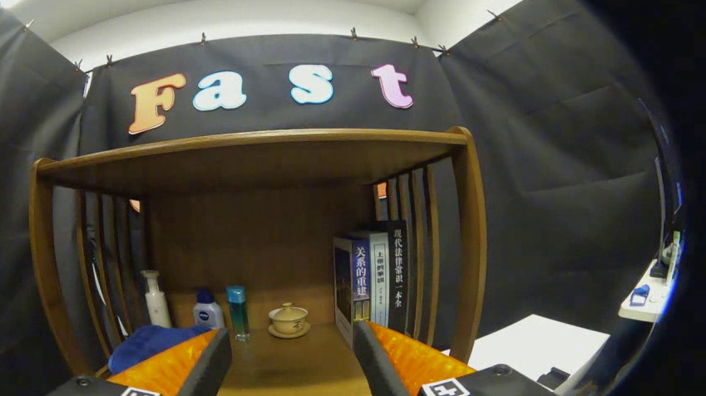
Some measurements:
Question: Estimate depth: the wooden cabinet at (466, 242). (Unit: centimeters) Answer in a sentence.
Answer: The distance between the lens and the wooden cabinet at (466, 242) is 32.5 cm.

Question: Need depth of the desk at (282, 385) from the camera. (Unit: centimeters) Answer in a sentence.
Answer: The camera is separated from the desk at (282, 385) by 31.2 cm.

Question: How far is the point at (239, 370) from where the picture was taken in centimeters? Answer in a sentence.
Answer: Seen from the camera, the point at (239, 370) lies at a depth of 34.4 cm.

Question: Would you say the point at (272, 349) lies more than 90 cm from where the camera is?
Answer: No

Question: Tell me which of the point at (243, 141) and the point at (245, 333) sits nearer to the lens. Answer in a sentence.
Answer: Looking at the point at (243, 141) and the point at (245, 333), the camera sits closer to the point at (243, 141).

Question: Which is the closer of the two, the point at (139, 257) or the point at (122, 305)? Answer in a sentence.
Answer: Of the point at (139, 257) and the point at (122, 305), the shallower in depth is the point at (122, 305).

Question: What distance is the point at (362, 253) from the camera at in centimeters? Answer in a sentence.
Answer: From where the picture was taken, the point at (362, 253) is about 45.5 cm away.

